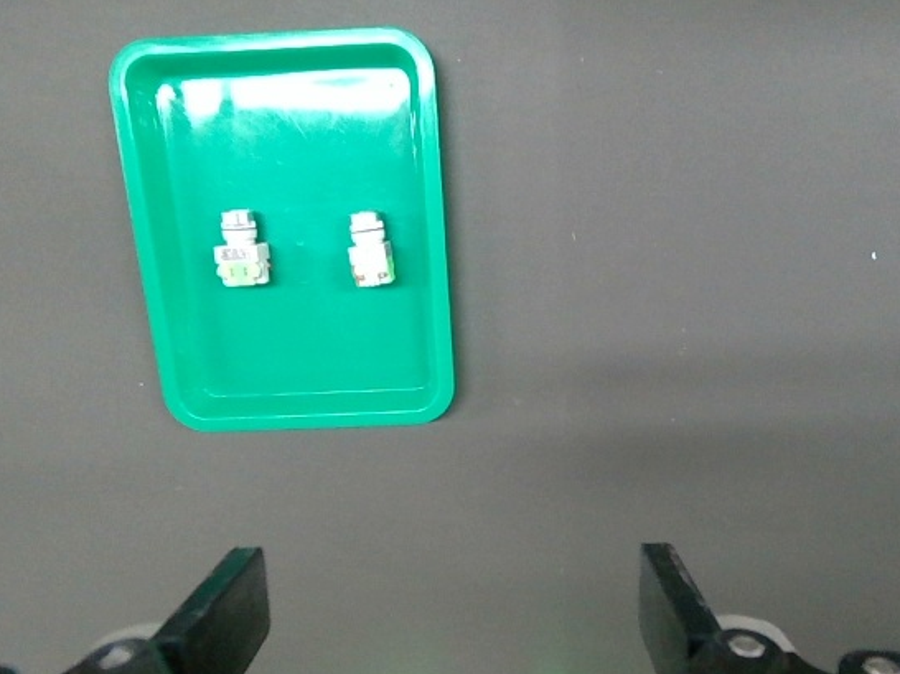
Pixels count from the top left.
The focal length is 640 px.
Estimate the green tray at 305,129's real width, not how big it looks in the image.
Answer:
Around 26.5 cm across.
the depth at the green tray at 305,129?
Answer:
It's 54.3 cm away.
